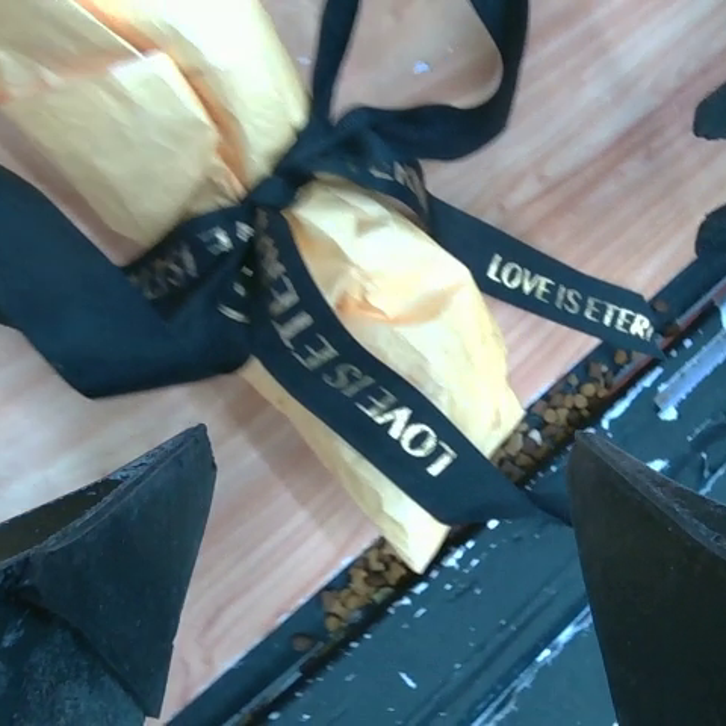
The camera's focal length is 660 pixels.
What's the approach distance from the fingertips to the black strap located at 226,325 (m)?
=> 0.036 meters
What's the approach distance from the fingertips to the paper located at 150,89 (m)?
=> 0.077 meters
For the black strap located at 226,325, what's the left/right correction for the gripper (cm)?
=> 4.3 centimeters left
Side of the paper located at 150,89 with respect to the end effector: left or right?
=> left
